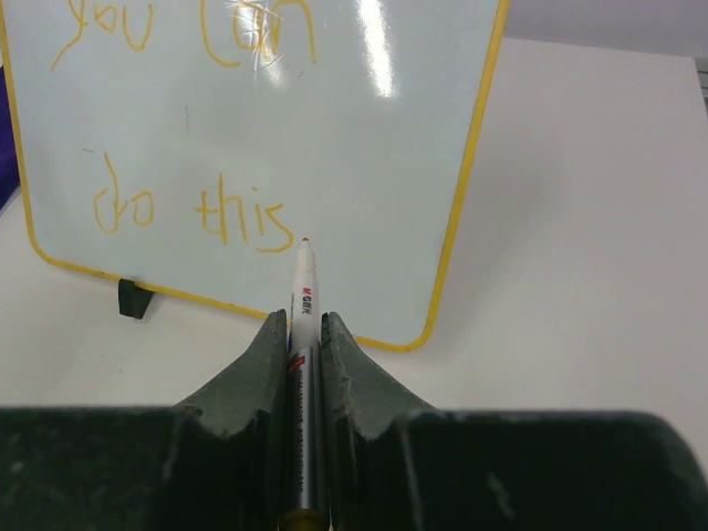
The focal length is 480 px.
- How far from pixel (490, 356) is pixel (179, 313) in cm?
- 25.6 cm.
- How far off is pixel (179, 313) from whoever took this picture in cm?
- 39.5 cm.
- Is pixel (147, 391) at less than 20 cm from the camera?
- No.
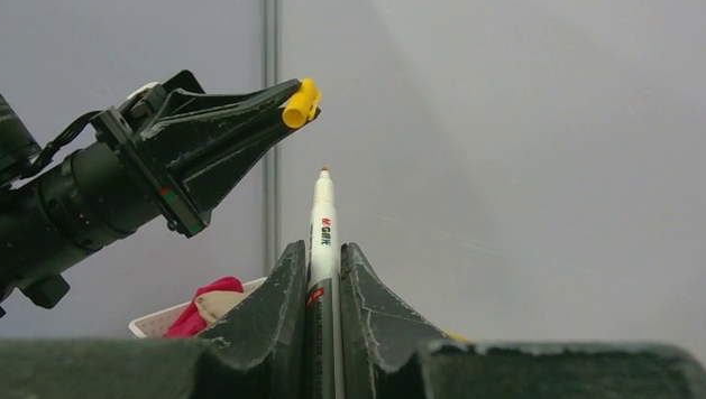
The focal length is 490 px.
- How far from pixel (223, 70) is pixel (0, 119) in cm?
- 66.9 cm.
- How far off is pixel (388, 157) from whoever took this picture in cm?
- 85.7 cm.
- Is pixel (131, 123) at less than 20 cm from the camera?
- No.
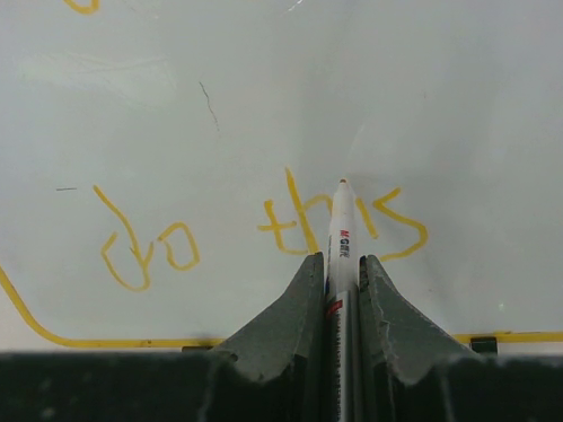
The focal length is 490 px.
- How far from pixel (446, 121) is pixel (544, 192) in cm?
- 5.5 cm.
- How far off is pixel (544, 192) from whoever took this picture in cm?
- 20.0 cm.
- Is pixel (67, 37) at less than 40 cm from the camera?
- Yes.
